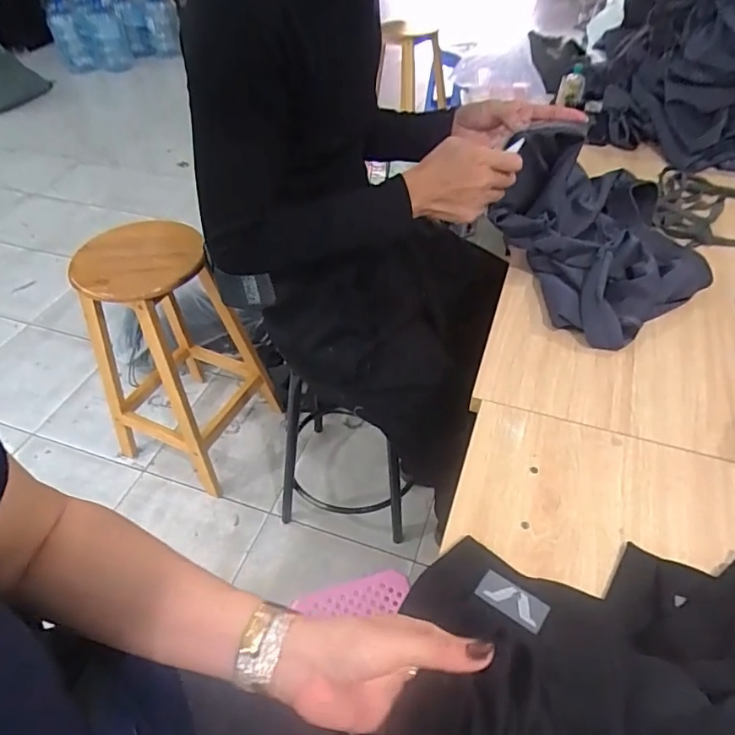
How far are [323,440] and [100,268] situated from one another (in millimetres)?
775

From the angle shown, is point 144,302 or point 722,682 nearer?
point 722,682

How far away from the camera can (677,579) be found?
0.47 m

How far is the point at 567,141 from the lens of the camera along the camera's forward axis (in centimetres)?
73.0

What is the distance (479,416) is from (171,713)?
0.41m

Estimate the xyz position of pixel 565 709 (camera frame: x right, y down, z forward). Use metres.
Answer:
(0.139, 0.239, 0.368)

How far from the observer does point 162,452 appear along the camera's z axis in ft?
4.81

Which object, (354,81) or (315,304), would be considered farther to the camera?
(354,81)

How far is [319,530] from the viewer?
134.6 centimetres

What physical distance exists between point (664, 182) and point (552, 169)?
14.03 inches

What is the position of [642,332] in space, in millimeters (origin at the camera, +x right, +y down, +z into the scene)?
(366, -47, 699)

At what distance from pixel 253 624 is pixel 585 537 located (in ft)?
1.07

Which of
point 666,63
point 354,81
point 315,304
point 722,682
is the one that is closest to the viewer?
point 722,682

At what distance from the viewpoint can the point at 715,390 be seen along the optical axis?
2.054 ft

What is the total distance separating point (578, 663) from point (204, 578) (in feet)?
0.93

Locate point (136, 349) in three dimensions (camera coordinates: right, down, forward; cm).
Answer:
(-69.8, -5.5, 158.8)

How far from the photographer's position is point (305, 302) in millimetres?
765

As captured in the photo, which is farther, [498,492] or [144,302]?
[144,302]

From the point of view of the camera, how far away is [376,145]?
1024mm

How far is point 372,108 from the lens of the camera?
0.92m

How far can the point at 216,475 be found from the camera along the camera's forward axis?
140.7cm

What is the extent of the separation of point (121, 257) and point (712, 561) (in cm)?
110.4

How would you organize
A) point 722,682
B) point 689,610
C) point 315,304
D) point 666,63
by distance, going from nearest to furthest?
point 722,682, point 689,610, point 315,304, point 666,63
